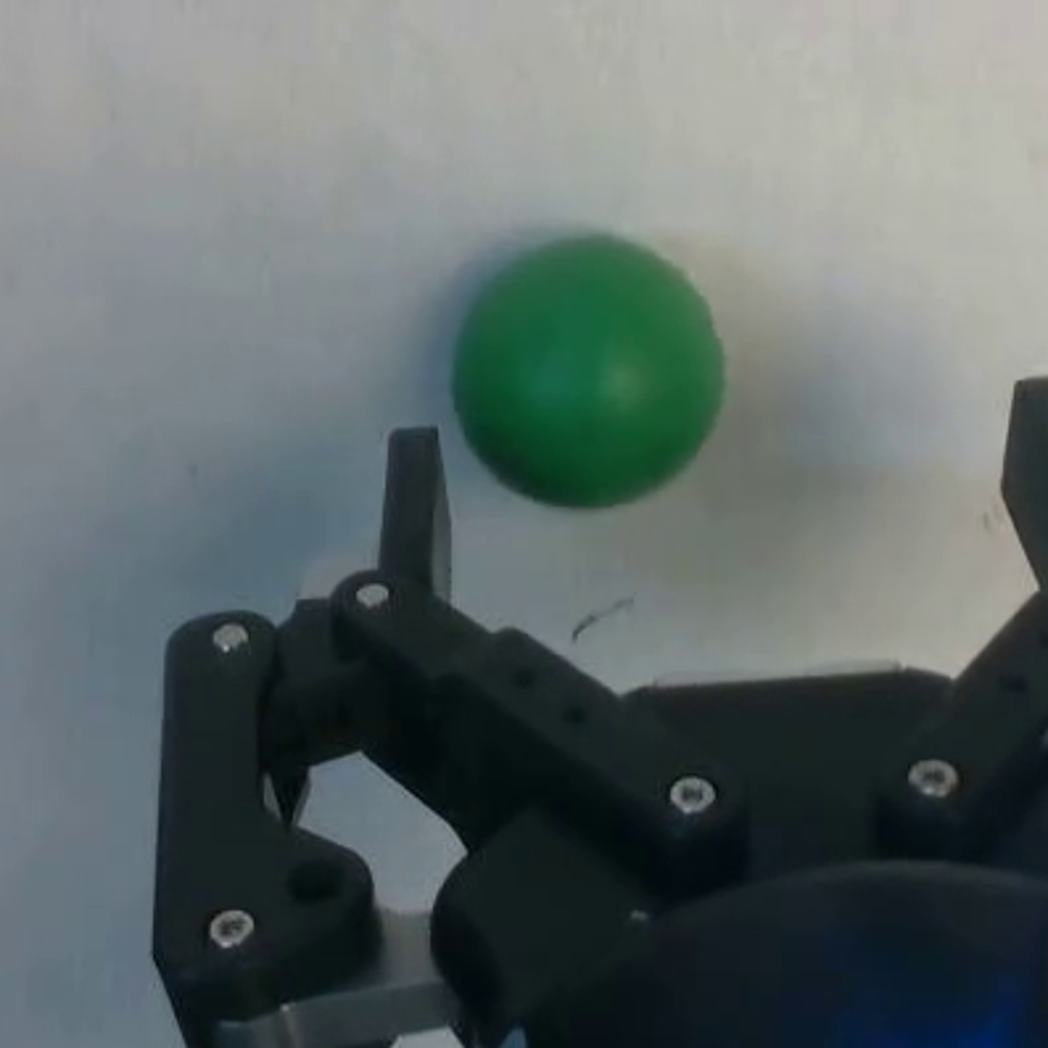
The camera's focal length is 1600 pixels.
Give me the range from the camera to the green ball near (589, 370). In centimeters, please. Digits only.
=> 24.3
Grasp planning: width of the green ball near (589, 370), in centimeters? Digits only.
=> 4.3
